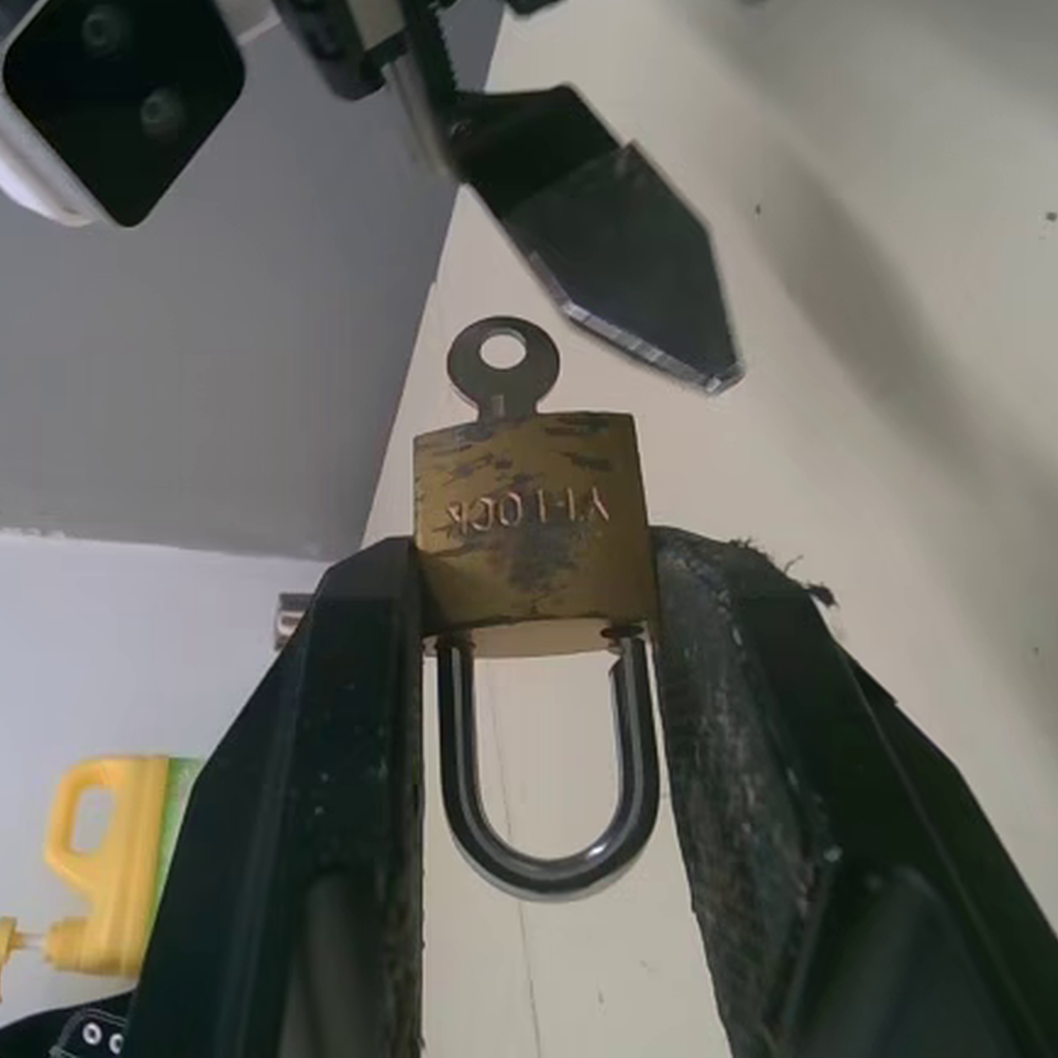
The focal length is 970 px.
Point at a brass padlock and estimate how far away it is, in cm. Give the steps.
Position in the image: (531, 507)
Edges: (415, 499), (638, 471)
Span in pixels = √((638 − 415)² + (499 − 471)²) = 225 px
Physical span ≈ 2.4 cm
Depth = focal length × physical span ÷ span in pixels = 970 × 2.4 ÷ 225 = 10.3 cm
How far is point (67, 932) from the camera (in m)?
0.658
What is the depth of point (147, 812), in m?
0.688
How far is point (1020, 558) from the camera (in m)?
0.153
